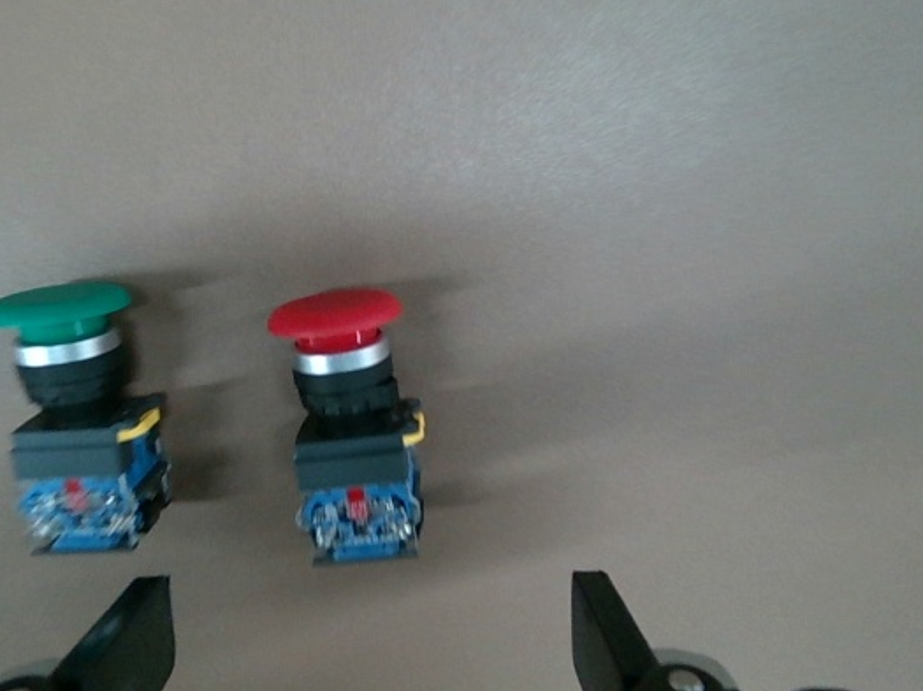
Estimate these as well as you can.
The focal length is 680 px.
[request] What is the Euclidean distance from the gripper fingertips to the red button at (340,319)? In metres, please. Round it. Just the number.
[reply] 0.07
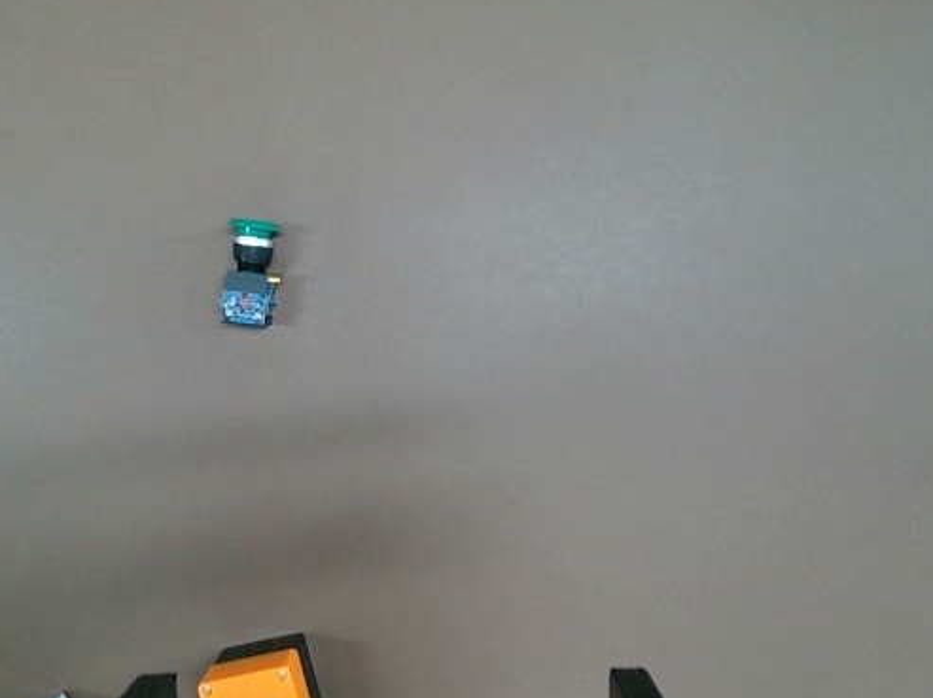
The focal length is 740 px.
[request] What is the Euclidean distance from the gripper fingertips to the orange box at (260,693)? In metres, please. Round it. Just the number.
[reply] 0.44
